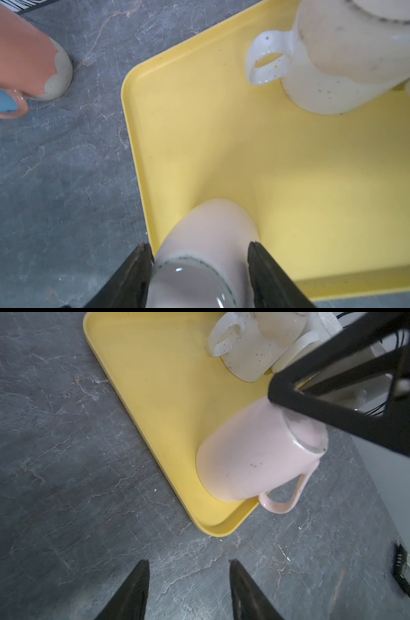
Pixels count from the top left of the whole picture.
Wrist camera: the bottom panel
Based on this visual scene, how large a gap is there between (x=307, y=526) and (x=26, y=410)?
0.353 m

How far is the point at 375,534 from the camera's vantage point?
355 mm

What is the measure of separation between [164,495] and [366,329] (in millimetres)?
168

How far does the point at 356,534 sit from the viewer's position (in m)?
0.324

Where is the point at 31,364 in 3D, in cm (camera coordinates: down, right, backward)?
(-8.8, -16.0, -14.5)

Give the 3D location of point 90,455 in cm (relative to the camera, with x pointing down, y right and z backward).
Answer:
(-0.9, -10.6, -14.8)

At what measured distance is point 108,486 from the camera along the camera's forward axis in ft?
0.489

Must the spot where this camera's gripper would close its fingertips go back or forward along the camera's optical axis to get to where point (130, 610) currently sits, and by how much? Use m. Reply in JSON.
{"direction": "back", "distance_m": 0.029}

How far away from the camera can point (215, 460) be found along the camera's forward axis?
0.174 meters

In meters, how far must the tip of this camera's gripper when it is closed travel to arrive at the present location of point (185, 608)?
0.091

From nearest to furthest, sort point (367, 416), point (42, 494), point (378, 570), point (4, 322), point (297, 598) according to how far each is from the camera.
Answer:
point (367, 416) < point (42, 494) < point (4, 322) < point (297, 598) < point (378, 570)

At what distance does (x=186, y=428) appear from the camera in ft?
0.678

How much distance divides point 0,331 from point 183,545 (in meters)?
0.249

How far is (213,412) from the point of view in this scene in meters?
0.236

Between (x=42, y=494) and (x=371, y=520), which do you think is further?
(x=371, y=520)

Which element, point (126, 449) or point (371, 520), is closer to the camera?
point (126, 449)

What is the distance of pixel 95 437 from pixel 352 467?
0.475 metres

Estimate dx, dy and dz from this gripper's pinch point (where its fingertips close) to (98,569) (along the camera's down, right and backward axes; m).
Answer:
(0.025, -0.076, -0.036)

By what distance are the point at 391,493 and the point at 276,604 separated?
396 mm

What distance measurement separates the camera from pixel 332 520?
30.1cm

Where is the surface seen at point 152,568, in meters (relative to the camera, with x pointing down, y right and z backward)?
(0.085, -0.047, -0.148)

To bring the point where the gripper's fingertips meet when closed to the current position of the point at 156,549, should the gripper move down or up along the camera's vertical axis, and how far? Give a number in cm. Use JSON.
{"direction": "down", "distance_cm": 2.0}

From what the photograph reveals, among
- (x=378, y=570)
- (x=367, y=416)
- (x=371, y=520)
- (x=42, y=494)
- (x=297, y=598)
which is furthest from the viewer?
(x=371, y=520)

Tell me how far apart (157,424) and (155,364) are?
0.078 metres

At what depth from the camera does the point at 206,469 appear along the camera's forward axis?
185 millimetres

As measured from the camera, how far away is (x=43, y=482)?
12.6cm

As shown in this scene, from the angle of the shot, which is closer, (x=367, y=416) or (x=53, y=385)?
(x=367, y=416)
